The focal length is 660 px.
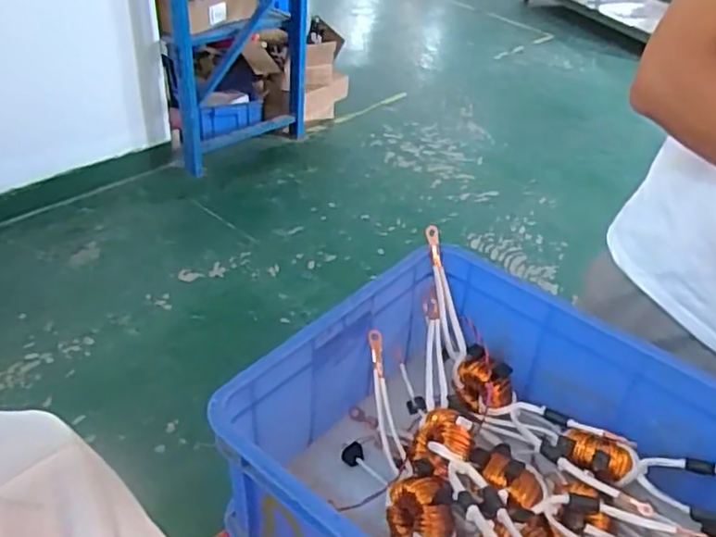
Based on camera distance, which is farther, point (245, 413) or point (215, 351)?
point (215, 351)

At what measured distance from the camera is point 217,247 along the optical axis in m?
2.554

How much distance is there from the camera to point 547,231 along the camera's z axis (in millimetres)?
2713

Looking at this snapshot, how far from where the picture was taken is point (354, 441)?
0.858 m

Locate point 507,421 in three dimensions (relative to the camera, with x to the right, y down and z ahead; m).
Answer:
(0.195, 0.200, 0.866)

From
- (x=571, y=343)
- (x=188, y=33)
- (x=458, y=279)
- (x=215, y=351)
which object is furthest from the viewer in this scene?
(x=188, y=33)

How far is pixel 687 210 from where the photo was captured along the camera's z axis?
0.815m

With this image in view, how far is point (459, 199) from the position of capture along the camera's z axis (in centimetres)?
290.9

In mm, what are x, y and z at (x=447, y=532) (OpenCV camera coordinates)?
(96, 281, 705)

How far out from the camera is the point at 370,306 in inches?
32.69

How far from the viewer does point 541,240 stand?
270.2 centimetres

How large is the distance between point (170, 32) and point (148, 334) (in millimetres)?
1254

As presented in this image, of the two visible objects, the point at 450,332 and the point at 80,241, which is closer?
the point at 450,332

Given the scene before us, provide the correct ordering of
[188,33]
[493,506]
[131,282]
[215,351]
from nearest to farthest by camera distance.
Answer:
[493,506], [215,351], [131,282], [188,33]

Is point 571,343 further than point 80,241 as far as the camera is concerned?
No

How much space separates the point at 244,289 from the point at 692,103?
183.8cm

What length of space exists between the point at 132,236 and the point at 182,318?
1.780ft

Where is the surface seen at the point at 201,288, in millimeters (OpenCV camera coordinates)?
(-553, 70, 2339)

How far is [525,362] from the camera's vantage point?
0.871 meters

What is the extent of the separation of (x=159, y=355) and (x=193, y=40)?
1.385 m

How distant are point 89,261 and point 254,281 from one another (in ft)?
2.019

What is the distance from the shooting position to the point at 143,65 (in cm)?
270.2

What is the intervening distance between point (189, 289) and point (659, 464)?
1.833 m
